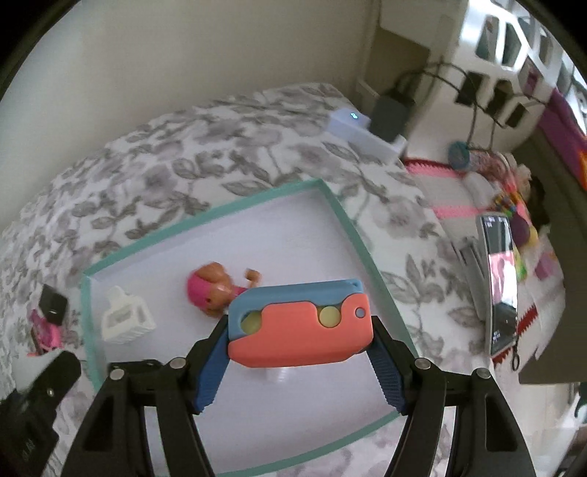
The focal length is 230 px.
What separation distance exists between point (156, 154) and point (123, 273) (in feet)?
0.649

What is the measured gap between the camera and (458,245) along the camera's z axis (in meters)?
0.239

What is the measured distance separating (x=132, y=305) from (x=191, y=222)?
0.099 metres

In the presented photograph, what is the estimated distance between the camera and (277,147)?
281 millimetres

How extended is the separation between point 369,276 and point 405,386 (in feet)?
0.488

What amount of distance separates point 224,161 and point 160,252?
143 millimetres

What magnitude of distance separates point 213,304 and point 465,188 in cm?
41.8

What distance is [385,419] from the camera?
156mm

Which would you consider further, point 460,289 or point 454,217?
point 454,217

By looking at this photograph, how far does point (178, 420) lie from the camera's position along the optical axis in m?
0.046

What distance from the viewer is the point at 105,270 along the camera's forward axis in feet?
0.637

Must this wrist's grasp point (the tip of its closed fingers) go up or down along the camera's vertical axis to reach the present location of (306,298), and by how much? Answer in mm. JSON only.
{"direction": "up", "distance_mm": 19}

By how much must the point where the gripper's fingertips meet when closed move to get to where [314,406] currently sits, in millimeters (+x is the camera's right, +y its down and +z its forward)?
(13, 90, 35)

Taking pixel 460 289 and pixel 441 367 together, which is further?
pixel 460 289

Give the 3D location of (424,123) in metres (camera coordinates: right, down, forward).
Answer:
(0.185, -0.196, 0.247)

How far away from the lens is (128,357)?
0.545 ft

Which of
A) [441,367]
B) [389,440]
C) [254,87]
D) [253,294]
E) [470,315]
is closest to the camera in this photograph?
[253,294]

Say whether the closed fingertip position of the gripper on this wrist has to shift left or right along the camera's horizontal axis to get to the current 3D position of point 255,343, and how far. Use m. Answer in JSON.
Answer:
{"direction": "left", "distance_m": 0.019}

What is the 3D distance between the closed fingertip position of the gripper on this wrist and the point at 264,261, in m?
0.097

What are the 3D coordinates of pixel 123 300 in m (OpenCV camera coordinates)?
(-0.165, 0.040, 0.164)

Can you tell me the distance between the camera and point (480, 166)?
27.6cm

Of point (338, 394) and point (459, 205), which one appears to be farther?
point (459, 205)

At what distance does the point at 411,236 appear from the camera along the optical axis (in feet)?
0.777

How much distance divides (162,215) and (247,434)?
0.251 meters

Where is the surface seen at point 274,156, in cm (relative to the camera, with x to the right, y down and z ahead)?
(-3.0, -13.3, 27.3)

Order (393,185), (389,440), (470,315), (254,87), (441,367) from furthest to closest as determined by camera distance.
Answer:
(254,87) > (393,185) > (470,315) > (441,367) > (389,440)

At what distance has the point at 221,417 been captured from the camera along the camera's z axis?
0.508ft
